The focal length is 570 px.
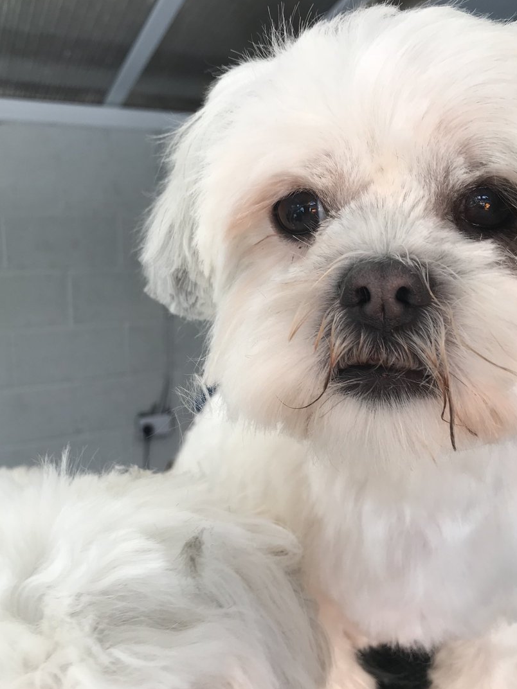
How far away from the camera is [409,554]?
0.68 meters

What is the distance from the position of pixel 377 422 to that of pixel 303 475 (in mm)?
245

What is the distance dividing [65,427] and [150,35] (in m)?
1.45

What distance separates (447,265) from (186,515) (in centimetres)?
36

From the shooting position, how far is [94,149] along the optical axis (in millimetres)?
2132

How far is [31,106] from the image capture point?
6.38ft

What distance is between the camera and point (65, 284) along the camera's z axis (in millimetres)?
2162

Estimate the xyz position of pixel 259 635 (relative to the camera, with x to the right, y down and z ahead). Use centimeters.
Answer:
(0, 27, 53)

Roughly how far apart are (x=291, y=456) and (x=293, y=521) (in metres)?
0.08

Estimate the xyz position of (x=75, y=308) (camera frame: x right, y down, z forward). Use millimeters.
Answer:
(-706, -138, 2195)

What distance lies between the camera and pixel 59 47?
1560 mm

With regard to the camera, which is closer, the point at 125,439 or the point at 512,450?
the point at 512,450

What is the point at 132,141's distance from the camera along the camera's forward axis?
2202 millimetres

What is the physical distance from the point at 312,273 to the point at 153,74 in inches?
59.6

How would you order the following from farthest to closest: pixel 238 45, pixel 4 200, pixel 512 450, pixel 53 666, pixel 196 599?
pixel 4 200
pixel 238 45
pixel 512 450
pixel 196 599
pixel 53 666

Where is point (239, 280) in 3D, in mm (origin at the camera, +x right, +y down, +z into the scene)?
(-23, -76, 678)

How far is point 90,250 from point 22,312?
0.34 metres

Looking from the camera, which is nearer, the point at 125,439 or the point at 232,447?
the point at 232,447

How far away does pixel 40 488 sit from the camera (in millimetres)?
609

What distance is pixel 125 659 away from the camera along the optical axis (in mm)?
428

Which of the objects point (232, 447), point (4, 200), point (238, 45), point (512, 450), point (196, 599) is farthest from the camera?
point (4, 200)

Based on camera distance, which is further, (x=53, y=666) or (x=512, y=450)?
(x=512, y=450)

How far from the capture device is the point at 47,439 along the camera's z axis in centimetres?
222
